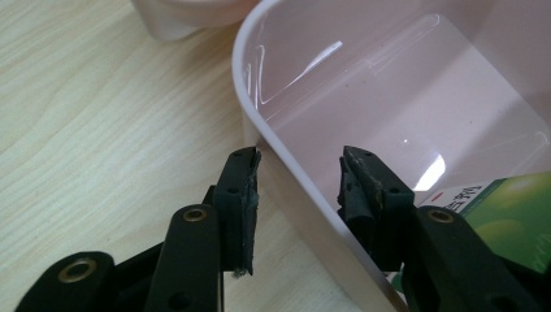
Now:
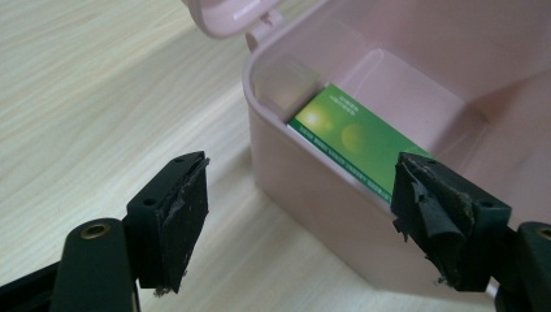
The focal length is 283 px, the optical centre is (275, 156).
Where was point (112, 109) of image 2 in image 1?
[93, 65]
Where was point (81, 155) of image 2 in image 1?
[58, 125]
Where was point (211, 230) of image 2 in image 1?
hidden
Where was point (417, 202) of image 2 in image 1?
on the gripper
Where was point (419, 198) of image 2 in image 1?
on the gripper
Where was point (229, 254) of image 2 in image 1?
hidden
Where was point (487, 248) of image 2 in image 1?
on the gripper
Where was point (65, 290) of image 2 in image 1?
on the gripper
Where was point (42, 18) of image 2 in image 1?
out of view
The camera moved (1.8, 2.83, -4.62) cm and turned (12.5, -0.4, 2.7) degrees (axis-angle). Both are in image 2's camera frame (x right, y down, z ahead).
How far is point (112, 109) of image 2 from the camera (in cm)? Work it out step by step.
In image 1: (93, 65)
Lens distortion: small
Corrected for the turn = (93, 65) rotated by (-12.5, 0.4, -2.7) degrees = (101, 138)
Parallax in y = 138 − 109 = 29 px
Pixels from centre = 138 − 156 = -18 px
Depth = (focal length × move down − pixels from centre × move ahead) ÷ parallax = (283 × 2.83 − (-18) × (-4.62)) ÷ 29 = (800.89 − 83.16) ÷ 29 = 717.73 ÷ 29 = 24.7 cm
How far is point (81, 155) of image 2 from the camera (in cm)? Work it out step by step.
In image 1: (58, 125)
Lens distortion: small
Corrected for the turn = (58, 125) rotated by (-12.5, 0.4, -2.7) degrees = (61, 197)
Parallax in y = 197 − 155 = 42 px
Pixels from centre = 197 − 156 = 41 px
Depth = (focal length × move down − pixels from centre × move ahead) ÷ parallax = (283 × 2.83 − 41 × (-4.62)) ÷ 42 = (800.89 − (-189.42)) ÷ 42 = 990.31 ÷ 42 = 23.6 cm
